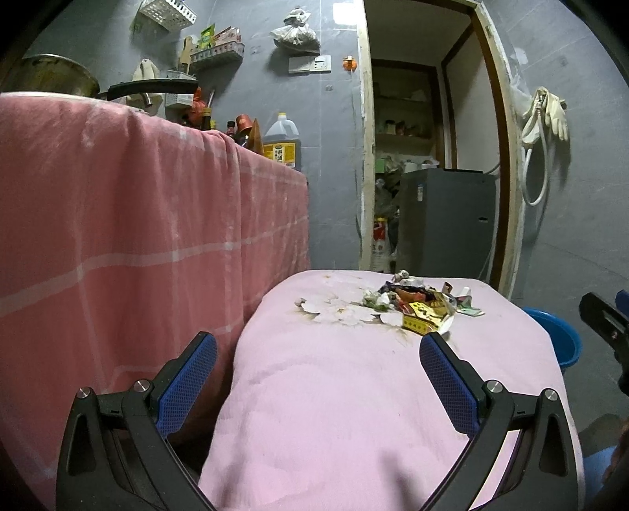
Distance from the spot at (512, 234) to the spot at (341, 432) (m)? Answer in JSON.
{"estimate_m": 1.134}

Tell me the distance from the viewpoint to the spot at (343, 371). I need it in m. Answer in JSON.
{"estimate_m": 0.222}

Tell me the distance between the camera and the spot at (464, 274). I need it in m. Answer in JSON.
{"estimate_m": 1.249}

